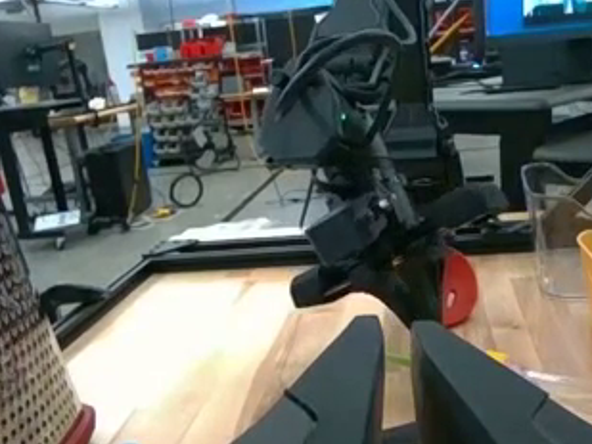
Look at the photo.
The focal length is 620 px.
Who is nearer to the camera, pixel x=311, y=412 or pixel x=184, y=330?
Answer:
Pixel x=311, y=412.
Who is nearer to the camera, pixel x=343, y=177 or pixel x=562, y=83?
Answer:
Pixel x=343, y=177.
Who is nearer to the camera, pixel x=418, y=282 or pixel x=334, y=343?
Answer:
Pixel x=334, y=343.
